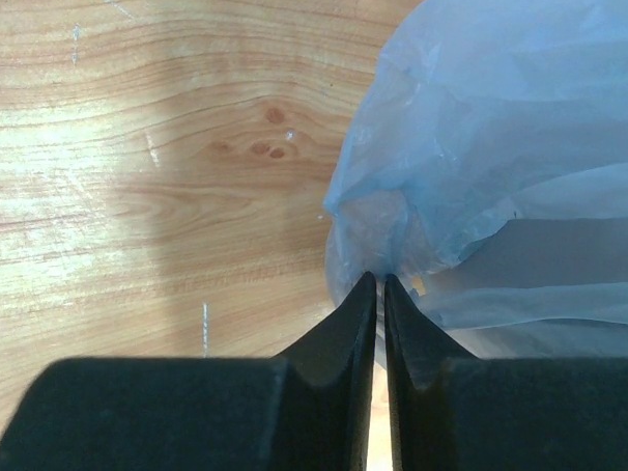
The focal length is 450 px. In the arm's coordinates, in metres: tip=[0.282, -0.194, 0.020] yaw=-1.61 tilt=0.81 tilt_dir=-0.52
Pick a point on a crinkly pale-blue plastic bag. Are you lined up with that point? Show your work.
Crinkly pale-blue plastic bag: pixel (573, 170)
Going straight down, the gripper lands at: (362, 272)
Error right in the picture ≈ 0.103 m
Error up in the picture ≈ 0.035 m
Picture right, in the arm's axes = (cos(yaw), sin(yaw)) = (cos(-1.61), sin(-1.61)) = (-0.039, -0.999)
Picture up, in the arm's axes = (-sin(yaw), cos(yaw)) = (0.999, -0.039)
Move = error right × picture right + error up × picture up = 0.103 × (-0.039, -0.999) + 0.035 × (0.999, -0.039) = (0.031, -0.104) m
Target = tip + move = (0.282, -0.194) + (0.031, -0.104) = (0.313, -0.298) m
Length of the move = √(0.031² + (-0.104)²) = 0.109 m
Lined up (within 0.02 m)? 0.109 ≥ 0.02, so no
